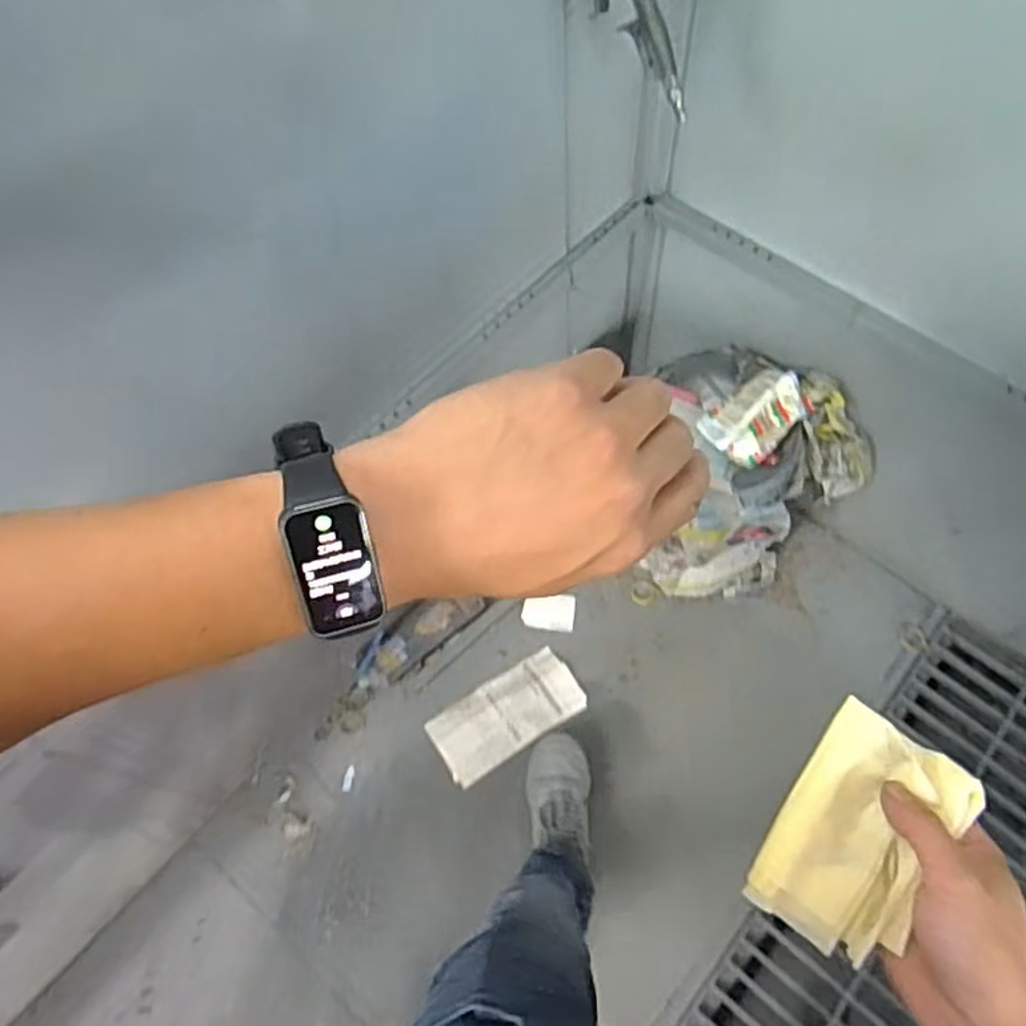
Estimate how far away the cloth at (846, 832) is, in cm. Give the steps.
Edge pixels: (939, 752), (822, 954)
Actual span ≈ 13.0 cm
Apparent span = √((939 − 822)² + (954 − 752)²) = 233 px
Focal length ≈ 790 px
Depth = focal length × actual span ÷ apparent span = 790 × 13.0 ÷ 233 = 44.1 cm
